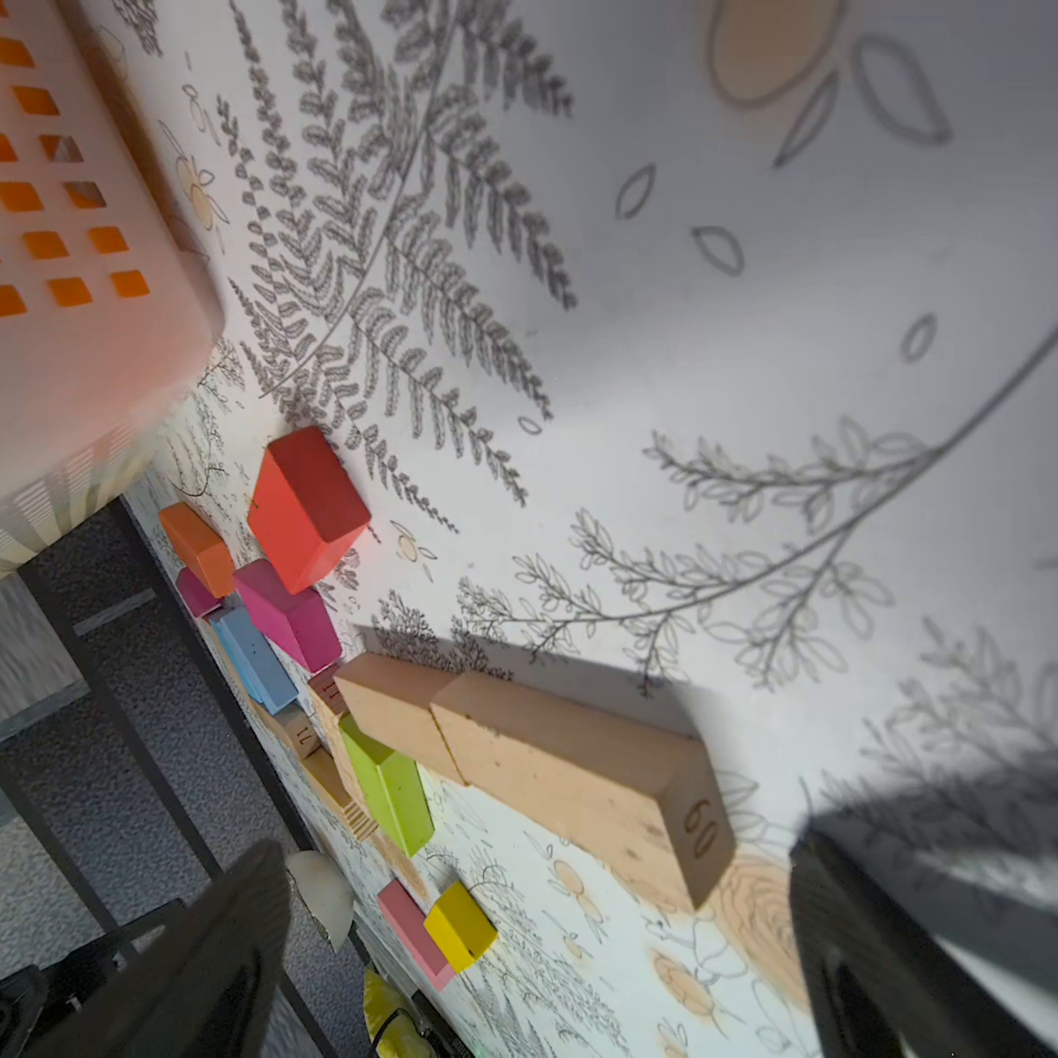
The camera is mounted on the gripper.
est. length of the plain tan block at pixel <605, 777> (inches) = 3
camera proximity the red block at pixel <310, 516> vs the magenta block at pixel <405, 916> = red block
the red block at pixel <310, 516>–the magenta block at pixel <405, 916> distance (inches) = 12
